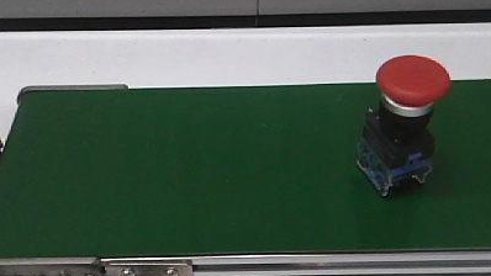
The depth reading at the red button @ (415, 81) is 31.6 cm.
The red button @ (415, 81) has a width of 3.7 cm.
